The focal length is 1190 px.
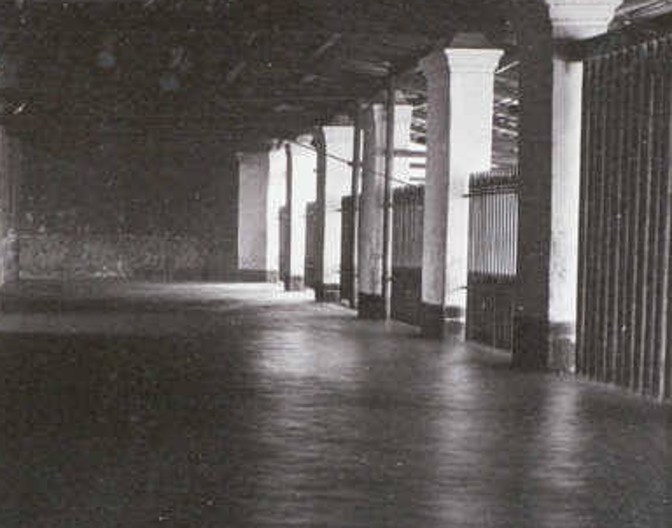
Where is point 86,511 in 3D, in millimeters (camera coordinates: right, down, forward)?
(-1066, 1060, 5037)

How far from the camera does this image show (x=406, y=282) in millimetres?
18354

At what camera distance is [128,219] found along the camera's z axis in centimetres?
3231

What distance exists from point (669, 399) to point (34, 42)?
10.4 m

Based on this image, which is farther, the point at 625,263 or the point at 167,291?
the point at 167,291

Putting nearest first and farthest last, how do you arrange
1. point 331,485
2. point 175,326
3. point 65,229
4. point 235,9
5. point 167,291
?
point 331,485 < point 235,9 < point 175,326 < point 167,291 < point 65,229

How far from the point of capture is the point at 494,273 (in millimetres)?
13744

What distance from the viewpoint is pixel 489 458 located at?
6.53m

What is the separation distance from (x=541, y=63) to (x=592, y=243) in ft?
6.22

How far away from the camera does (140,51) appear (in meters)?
17.9

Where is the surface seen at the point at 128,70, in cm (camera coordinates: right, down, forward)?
(-328, -306, 1875)

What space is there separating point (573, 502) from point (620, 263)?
495 cm

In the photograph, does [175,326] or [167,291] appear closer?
[175,326]

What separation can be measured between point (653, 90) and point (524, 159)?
7.80 ft

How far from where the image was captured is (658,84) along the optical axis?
958cm

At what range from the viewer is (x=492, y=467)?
6263mm

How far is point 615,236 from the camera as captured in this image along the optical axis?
10.3 m

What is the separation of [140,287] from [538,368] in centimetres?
1720

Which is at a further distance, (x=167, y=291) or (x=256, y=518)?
(x=167, y=291)

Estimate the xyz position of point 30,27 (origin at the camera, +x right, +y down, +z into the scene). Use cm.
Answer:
(-355, -276, 1372)

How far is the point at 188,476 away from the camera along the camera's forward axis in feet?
19.2

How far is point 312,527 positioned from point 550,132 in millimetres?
7113

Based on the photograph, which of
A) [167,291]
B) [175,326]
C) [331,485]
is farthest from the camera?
[167,291]
